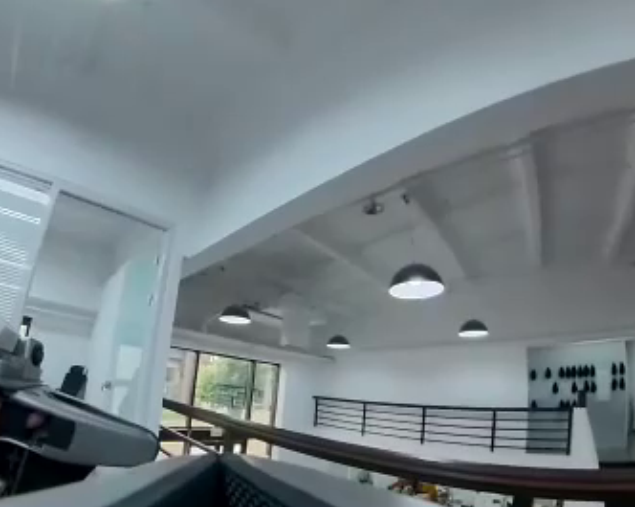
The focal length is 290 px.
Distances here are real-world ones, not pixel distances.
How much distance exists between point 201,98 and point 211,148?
511 millimetres

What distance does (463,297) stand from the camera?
19.549 ft

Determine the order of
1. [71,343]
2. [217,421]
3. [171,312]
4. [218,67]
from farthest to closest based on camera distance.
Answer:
1. [71,343]
2. [218,67]
3. [171,312]
4. [217,421]

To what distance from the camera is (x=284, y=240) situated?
15.345ft

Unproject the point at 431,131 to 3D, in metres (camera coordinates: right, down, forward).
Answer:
(0.474, -0.500, 1.203)

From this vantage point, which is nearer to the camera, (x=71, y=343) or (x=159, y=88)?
(x=159, y=88)

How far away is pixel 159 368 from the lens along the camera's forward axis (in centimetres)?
175.4

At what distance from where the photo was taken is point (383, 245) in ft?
16.418

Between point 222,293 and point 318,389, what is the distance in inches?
152.83

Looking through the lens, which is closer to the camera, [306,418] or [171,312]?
[171,312]

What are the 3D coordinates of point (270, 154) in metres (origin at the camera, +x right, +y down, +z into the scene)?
(-0.299, -0.694, 1.994)

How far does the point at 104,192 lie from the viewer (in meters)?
1.799

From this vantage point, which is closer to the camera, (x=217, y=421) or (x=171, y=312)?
(x=217, y=421)

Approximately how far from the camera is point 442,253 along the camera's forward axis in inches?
202.56

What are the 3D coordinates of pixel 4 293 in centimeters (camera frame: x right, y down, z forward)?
(-182.5, 14.4, 105.3)

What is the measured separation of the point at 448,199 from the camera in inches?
157.38

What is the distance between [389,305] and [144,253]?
5594 millimetres

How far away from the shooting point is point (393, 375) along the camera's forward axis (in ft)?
21.286

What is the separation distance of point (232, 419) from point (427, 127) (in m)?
1.688

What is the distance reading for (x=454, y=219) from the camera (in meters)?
4.366

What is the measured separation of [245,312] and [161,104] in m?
3.168

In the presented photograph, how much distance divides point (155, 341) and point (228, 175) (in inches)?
58.30

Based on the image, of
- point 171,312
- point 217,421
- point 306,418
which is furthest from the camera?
point 306,418
